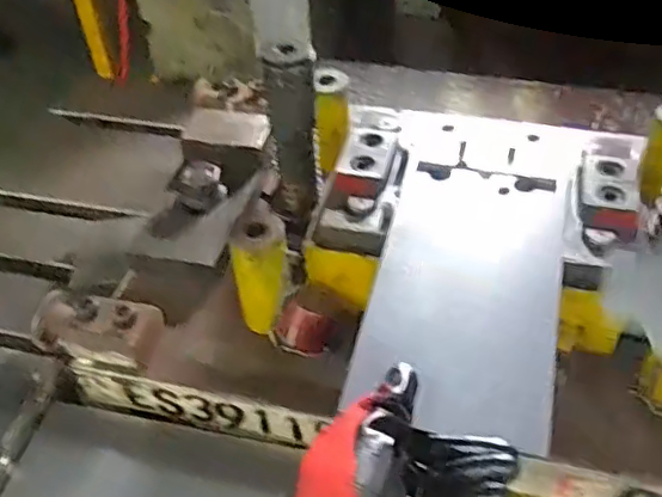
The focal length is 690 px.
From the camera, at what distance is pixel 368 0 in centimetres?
196.2

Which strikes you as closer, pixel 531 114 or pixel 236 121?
pixel 236 121

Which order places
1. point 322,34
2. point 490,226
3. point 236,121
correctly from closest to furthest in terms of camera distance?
point 490,226, point 236,121, point 322,34

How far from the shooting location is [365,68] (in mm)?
1400

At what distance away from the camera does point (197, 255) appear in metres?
0.62

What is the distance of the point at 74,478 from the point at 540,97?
1.16 metres

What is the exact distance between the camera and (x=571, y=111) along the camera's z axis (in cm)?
131.0

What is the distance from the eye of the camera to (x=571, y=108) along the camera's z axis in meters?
1.32

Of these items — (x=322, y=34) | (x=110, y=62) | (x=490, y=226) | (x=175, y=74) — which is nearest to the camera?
(x=490, y=226)

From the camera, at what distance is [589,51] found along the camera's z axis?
213.6 cm

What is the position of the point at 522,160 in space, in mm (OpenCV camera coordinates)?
(154, -71, 553)

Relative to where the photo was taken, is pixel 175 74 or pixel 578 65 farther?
pixel 578 65

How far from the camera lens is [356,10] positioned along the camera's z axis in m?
1.92

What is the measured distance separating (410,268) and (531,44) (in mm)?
1917

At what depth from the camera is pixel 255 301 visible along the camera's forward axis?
20.20 inches

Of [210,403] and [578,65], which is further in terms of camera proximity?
[578,65]

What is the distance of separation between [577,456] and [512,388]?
0.09 m

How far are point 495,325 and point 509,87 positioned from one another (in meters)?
1.07

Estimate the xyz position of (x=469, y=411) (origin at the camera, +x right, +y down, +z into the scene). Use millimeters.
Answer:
(81, 96, 406)

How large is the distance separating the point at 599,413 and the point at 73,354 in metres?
0.39

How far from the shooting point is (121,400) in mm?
544

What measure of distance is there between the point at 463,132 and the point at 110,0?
873mm

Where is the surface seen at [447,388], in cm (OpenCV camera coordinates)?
(7.1, 8.5, 41.6)
